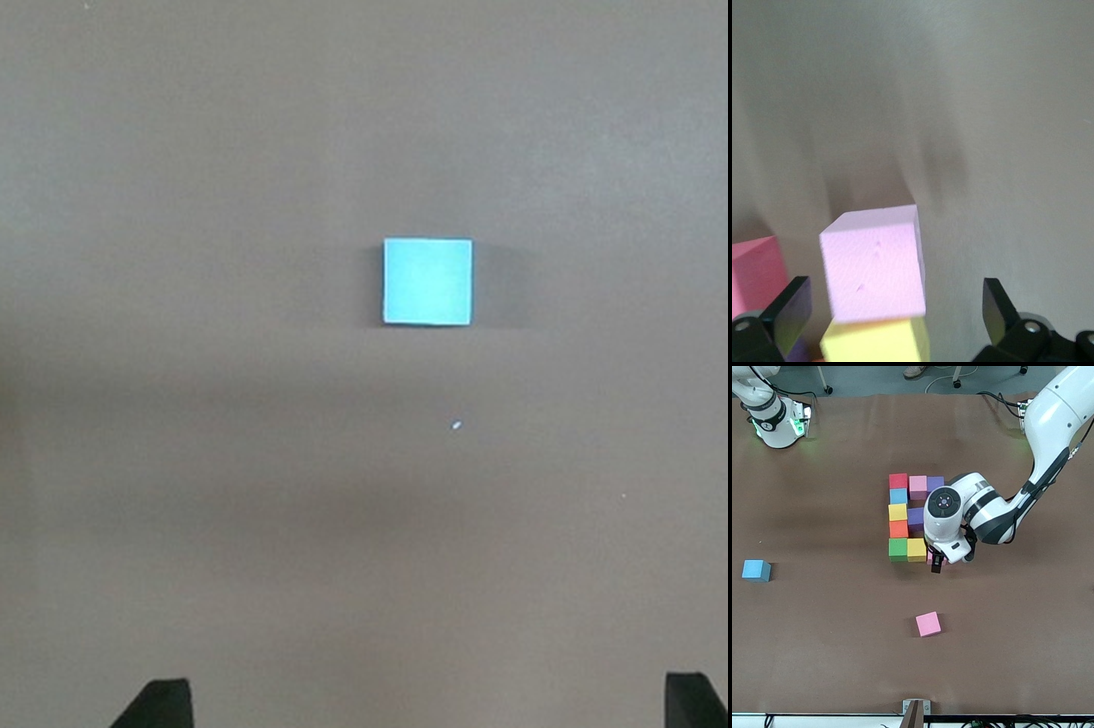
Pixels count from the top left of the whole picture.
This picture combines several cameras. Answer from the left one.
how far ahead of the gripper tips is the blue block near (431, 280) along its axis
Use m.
0.407
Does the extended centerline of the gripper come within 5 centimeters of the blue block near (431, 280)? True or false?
False
